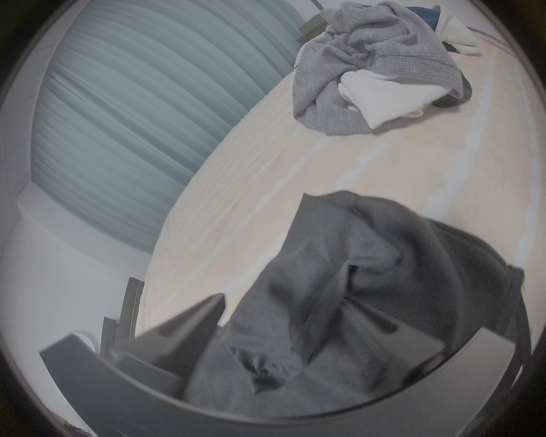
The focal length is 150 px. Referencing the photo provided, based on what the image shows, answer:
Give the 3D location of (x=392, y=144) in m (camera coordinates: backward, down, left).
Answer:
(-0.110, -0.073, -0.118)

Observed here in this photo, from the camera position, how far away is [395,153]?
0.105 m

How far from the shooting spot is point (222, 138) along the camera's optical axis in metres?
1.175

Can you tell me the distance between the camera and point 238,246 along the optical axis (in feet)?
0.634

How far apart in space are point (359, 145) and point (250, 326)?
21.1 centimetres

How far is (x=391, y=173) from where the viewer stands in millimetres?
102

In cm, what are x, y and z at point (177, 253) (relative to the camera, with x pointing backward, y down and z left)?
(-39.5, 10.9, 29.1)

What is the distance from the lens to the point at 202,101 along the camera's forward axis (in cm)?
92.5

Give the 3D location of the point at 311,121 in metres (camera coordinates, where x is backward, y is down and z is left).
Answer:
(-0.190, -0.143, -0.057)

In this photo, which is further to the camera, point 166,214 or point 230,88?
point 166,214

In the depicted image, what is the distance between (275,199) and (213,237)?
0.148m

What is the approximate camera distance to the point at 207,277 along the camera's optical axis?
21.2 centimetres

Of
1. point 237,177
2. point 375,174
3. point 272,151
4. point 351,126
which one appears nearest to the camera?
point 375,174

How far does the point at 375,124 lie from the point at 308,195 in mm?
102

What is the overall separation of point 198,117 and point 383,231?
1435mm

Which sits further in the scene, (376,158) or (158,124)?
(158,124)

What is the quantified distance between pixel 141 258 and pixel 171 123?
2004 millimetres

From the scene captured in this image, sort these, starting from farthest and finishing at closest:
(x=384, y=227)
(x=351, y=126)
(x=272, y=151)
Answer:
(x=272, y=151), (x=351, y=126), (x=384, y=227)

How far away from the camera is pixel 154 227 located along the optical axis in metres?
1.622

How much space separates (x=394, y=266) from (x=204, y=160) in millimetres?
1507

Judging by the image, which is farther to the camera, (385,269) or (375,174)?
(375,174)

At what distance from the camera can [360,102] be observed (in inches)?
4.50

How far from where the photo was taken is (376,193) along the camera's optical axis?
105mm
